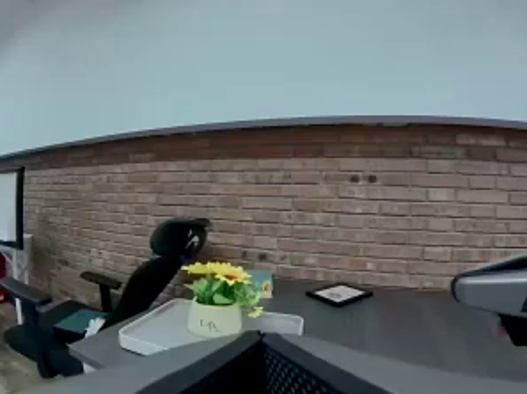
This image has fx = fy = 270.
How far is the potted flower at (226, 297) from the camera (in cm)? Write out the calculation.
Physical size: about 15.2 cm
Edges: (193, 301), (259, 295)
Apparent size = sqrt((259 - 193)^2 + (301 - 295)^2) = 66 px
Depth = focal length * physical size / apparent size = 270 * 15.2 / 66 = 62.2 cm
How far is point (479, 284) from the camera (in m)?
0.169
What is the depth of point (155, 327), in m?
0.595
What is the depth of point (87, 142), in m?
1.420
